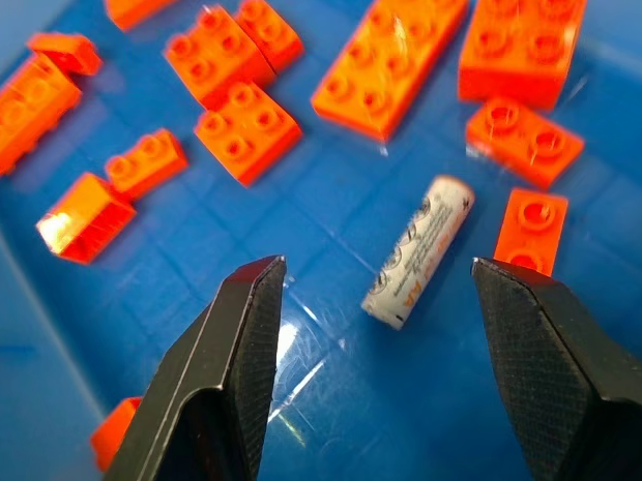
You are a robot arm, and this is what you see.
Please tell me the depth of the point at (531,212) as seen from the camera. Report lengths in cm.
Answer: 12.2 cm
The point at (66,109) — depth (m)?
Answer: 0.202 m
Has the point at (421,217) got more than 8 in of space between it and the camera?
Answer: No
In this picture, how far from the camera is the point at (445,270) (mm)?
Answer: 129 mm
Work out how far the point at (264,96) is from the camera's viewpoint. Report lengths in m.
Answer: 0.161 m
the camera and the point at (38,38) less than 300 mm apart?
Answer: Yes
